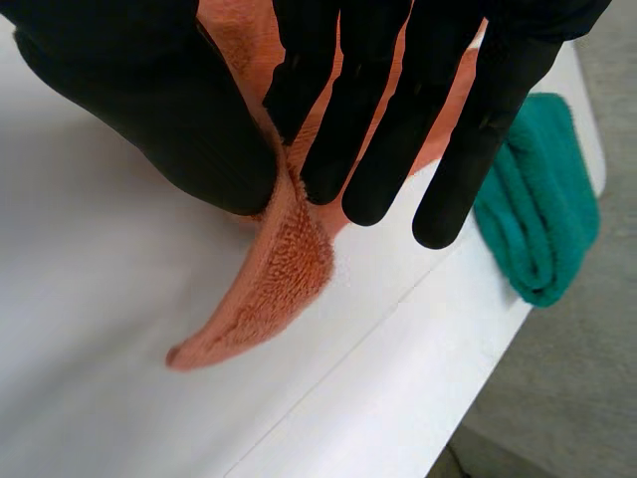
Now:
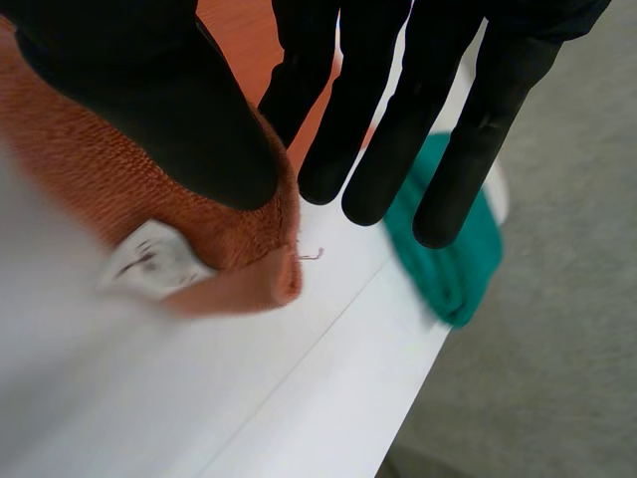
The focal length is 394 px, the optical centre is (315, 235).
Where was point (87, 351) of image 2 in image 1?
[177, 298]
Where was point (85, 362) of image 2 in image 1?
[175, 309]
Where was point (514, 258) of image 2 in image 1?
[606, 238]
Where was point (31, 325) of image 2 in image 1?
[130, 269]
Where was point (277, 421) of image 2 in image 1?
[350, 384]
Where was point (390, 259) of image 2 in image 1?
[472, 230]
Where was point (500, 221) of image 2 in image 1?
[597, 195]
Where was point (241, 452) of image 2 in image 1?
[315, 409]
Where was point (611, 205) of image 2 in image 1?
out of view
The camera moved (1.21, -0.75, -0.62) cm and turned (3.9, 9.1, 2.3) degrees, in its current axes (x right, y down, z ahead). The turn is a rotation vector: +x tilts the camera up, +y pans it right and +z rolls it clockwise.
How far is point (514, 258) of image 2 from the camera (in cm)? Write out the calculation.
In image 1: (606, 238)
Lens distortion: small
Corrected for the turn = (606, 238) rotated by (-3.9, -9.1, -2.3) degrees = (520, 254)
Shift in x = 520 - 514 = 6 px, too small to triangulate
Estimated depth: about 77.5 cm
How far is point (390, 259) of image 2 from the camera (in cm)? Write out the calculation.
In image 1: (472, 230)
Lens distortion: small
Corrected for the turn = (472, 230) rotated by (-3.9, -9.1, -2.3) degrees = (404, 252)
Shift in x = 404 - 390 = 14 px
Pixels from centre = 404 - 315 = 89 px
Depth = (focal length * move right - pixels from centre * move ahead) / shift = (394 * 1.21 - 89 * (-0.62)) / 14 = (476.74 - (-55.18)) / 14 = 531.92 / 14 = 38.0 cm
